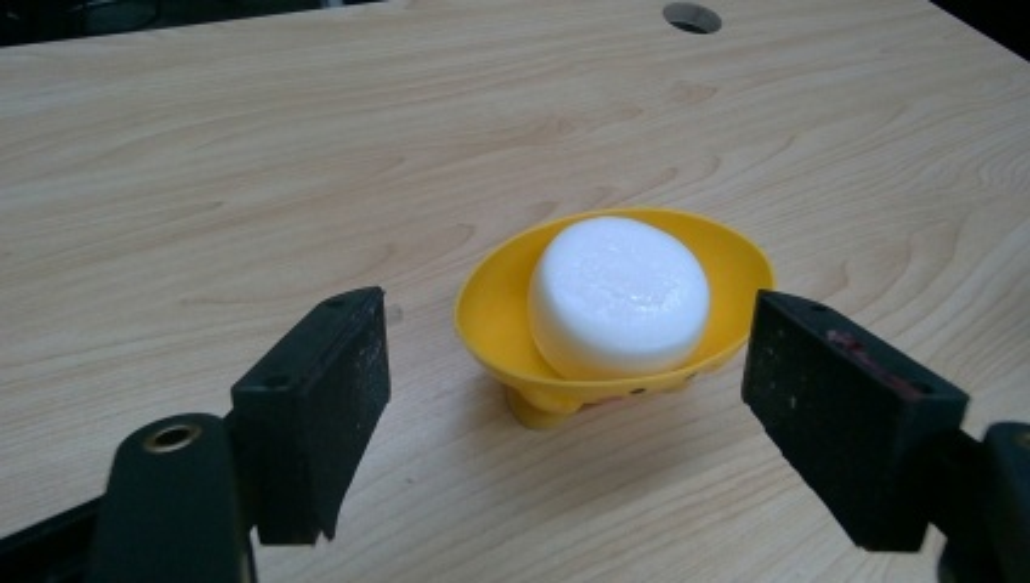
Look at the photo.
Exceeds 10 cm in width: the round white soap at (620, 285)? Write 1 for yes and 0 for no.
0
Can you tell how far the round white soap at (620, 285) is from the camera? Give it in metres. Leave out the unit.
0.187
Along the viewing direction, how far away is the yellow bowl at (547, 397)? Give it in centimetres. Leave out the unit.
18.3
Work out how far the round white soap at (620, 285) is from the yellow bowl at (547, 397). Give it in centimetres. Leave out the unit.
4.7
